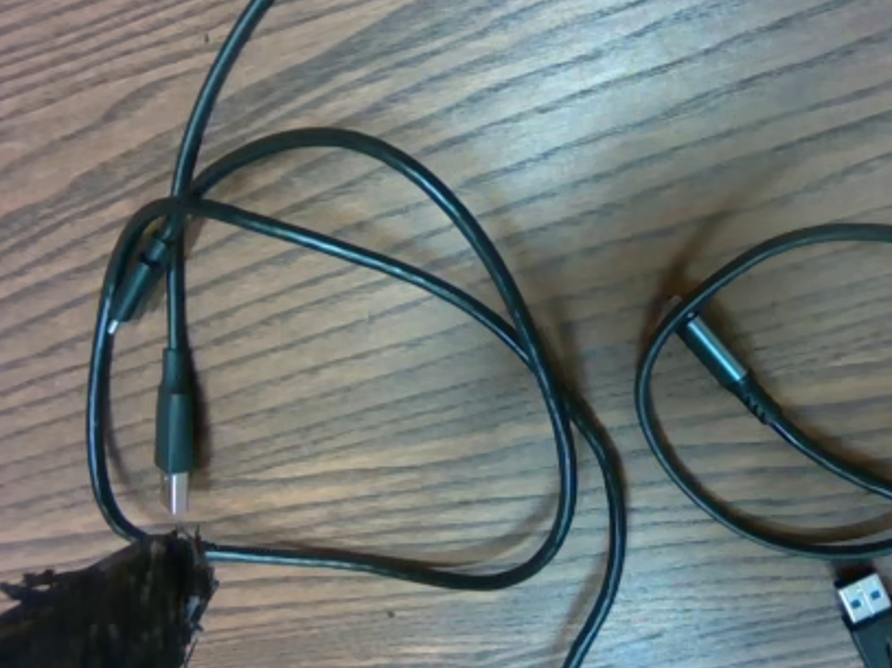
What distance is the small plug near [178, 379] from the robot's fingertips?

6.4 in.

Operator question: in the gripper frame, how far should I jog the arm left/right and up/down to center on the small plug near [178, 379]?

Left by 4.4 in / down by 1.4 in.

